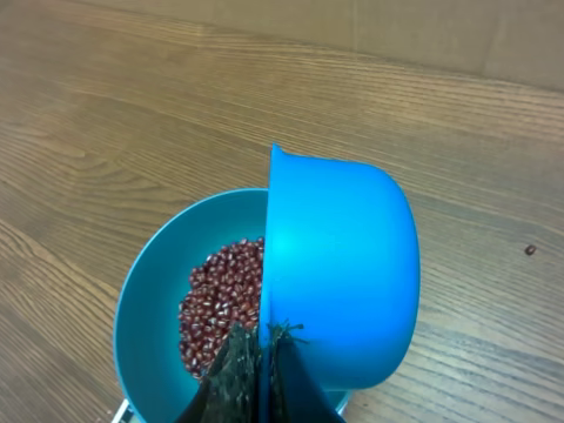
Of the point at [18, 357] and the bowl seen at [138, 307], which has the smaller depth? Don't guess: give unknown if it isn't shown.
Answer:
the bowl seen at [138, 307]
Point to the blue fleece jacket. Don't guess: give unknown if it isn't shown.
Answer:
unknown
